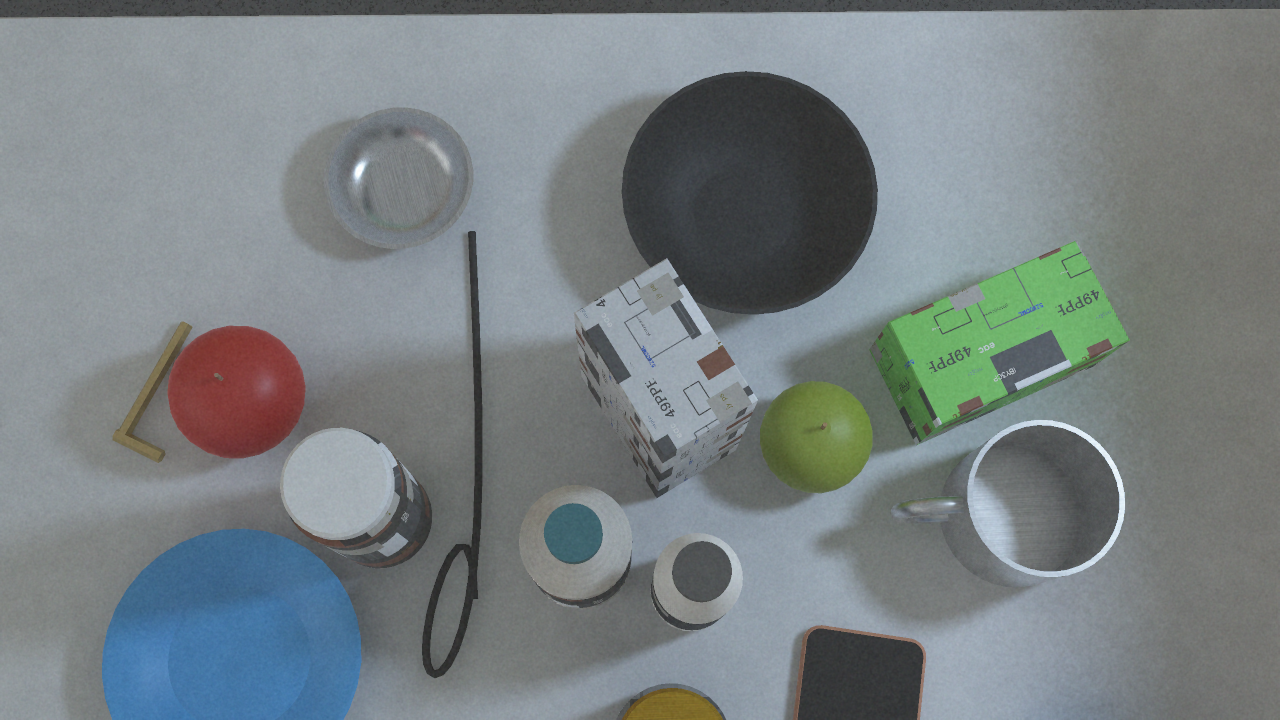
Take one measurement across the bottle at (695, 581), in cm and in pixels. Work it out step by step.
Physical span ≈ 4.6 cm
Edge pixels: (663, 550), (726, 612)
Span in the image = √((726 − 663)² + (612 − 550)²) = 88 px
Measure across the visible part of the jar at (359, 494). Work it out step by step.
Physical span ≈ 5.9 cm
Edge pixels: (314, 540), (396, 458)
Span in the image = √((396 − 314)² + (540 − 458)²) = 116 px
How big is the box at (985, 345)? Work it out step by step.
Physical span ≈ 13.6 cm
Edge pixels: (889, 389), (1104, 293)
Span in the image = √((1104 − 889)² + (389 − 293)²) = 235 px
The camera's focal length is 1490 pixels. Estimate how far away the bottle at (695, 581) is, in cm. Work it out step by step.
Distance = focal length × physical span ÷ span in the image = 1490 × 4.6 ÷ 88 = 77.9 cm
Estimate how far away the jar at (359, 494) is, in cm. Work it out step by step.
Distance = focal length × physical span ÷ span in the image = 1490 × 5.9 ÷ 116 = 75.8 cm
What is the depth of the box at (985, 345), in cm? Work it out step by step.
Distance = focal length × physical span ÷ span in the image = 1490 × 13.6 ÷ 235 = 86.2 cm
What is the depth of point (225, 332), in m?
0.859
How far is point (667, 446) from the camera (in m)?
0.751
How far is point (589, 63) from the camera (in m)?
0.965
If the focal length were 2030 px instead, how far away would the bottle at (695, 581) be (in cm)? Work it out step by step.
Distance = focal length × physical span ÷ span in the image = 2030 × 4.6 ÷ 88 = 106.1 cm
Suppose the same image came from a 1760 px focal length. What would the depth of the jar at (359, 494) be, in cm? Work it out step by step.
Distance = focal length × physical span ÷ span in the image = 1760 × 5.9 ÷ 116 = 89.5 cm
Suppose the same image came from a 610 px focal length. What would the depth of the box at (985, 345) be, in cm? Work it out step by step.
Distance = focal length × physical span ÷ span in the image = 610 × 13.6 ÷ 235 = 35.3 cm
